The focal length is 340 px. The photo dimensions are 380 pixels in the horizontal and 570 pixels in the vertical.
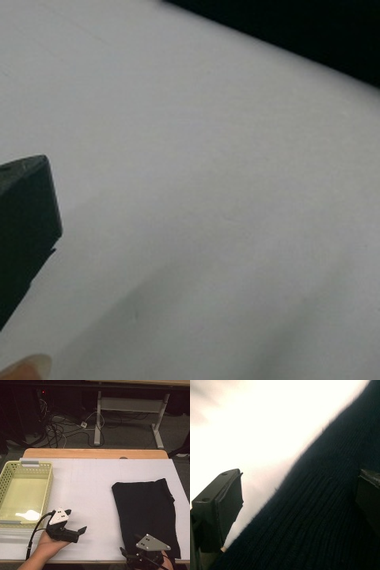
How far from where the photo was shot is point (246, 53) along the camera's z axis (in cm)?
22.3

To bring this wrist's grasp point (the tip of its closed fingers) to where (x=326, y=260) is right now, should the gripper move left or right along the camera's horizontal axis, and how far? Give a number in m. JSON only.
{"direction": "right", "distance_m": 0.042}

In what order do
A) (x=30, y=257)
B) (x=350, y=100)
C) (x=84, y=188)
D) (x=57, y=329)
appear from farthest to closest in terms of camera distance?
(x=350, y=100)
(x=84, y=188)
(x=57, y=329)
(x=30, y=257)

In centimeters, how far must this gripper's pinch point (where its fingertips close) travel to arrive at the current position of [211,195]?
4.0

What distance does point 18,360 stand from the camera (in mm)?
103

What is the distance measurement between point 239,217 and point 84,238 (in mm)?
61

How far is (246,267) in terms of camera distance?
0.13m

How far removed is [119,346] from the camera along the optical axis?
107mm

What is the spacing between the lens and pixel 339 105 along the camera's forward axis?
0.19 metres

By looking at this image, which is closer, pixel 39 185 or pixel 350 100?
pixel 39 185

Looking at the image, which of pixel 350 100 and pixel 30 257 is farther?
pixel 350 100

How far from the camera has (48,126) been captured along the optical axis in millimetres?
167

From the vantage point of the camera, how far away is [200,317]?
0.375 feet

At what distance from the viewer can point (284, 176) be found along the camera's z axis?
0.16 metres

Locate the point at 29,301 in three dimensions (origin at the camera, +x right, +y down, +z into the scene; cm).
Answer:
(-5.2, 3.6, 11.4)

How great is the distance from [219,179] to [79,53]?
123mm

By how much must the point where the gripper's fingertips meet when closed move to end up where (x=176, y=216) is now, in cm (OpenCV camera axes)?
(-1.6, 1.5, 3.2)

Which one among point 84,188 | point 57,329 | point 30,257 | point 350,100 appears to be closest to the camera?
point 30,257

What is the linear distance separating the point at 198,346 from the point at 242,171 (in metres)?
0.08

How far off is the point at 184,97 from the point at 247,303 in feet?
0.38

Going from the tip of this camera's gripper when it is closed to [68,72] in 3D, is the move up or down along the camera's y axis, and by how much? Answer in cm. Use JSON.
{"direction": "up", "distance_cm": 6.1}

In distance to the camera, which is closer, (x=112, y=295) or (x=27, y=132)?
(x=112, y=295)

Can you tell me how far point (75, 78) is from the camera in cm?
19.2

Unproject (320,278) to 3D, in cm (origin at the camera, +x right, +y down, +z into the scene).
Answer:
(4.9, 3.3, 12.6)

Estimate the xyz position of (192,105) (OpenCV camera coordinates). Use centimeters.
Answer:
(0.2, -4.5, 18.4)

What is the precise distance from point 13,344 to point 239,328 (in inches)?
2.76
